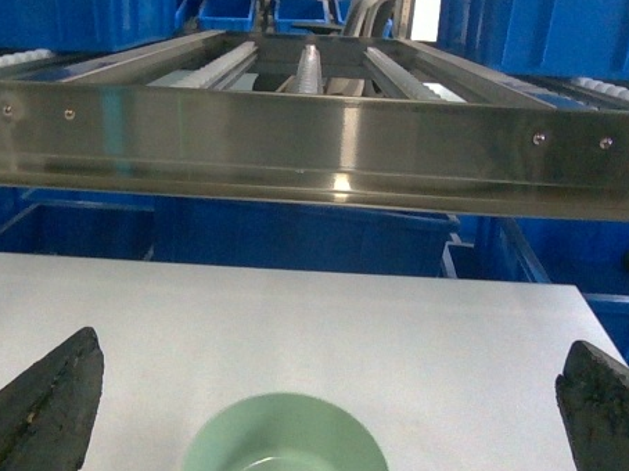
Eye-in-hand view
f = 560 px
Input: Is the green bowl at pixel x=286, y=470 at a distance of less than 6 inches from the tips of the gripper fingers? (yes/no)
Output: No.
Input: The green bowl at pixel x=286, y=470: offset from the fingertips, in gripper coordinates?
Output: Left 0.4 inches; down 9.8 inches; forward 6.1 inches.
